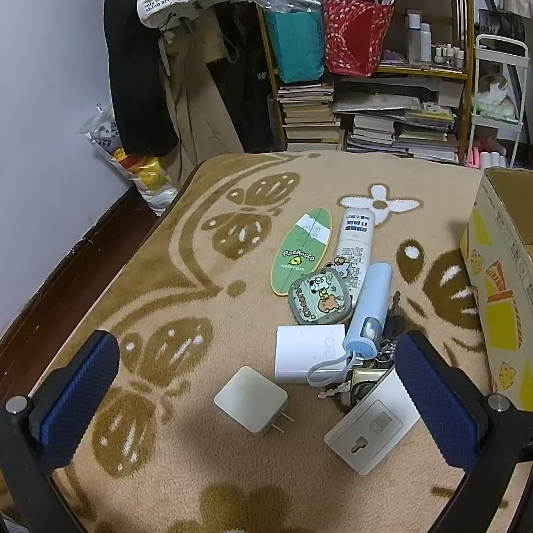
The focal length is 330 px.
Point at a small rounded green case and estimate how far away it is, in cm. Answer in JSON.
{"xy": [319, 298], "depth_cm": 30.5}
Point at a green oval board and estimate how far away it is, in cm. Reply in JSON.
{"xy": [301, 252], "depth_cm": 38.1}
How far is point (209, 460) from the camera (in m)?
0.234
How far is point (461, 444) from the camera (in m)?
0.056
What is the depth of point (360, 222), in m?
0.381
